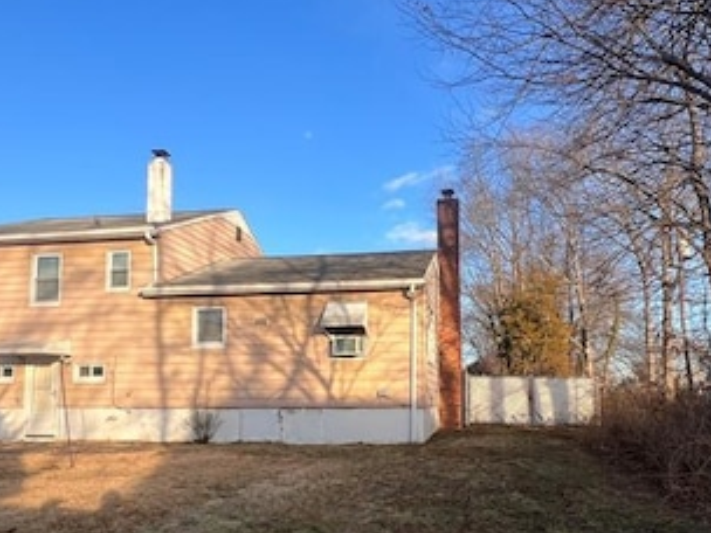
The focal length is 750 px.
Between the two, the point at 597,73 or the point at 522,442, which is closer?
the point at 597,73

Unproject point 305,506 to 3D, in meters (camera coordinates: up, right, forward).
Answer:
(-2.41, -0.50, 7.30)

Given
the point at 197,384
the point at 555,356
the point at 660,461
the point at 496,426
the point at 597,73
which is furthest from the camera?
the point at 555,356

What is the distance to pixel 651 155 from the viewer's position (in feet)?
32.4

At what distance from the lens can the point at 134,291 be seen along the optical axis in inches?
651

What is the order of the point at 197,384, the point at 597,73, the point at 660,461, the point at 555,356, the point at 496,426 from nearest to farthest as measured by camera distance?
the point at 597,73
the point at 660,461
the point at 197,384
the point at 496,426
the point at 555,356

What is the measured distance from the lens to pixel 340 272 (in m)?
16.5

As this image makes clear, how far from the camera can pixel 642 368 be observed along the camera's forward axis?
16682 millimetres

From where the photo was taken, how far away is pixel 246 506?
7.38 m

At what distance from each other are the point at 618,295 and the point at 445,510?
53.9 feet

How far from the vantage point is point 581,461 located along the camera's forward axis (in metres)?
10.2

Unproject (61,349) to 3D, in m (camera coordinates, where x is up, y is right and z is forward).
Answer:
(-1.87, -6.33, 16.54)

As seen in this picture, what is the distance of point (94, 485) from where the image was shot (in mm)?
9204

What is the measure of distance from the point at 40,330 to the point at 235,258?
5581 mm

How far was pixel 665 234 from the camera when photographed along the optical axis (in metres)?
12.8

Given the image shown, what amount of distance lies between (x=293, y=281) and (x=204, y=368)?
8.67 ft

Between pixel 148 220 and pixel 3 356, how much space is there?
436 cm

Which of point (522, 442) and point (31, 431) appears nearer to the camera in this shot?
point (522, 442)

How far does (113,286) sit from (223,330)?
9.06 feet

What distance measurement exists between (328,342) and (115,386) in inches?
189

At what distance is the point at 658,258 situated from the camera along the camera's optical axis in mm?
14797

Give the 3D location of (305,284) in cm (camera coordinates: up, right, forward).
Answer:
(-42, -101, 1560)

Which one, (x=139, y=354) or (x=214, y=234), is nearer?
(x=139, y=354)
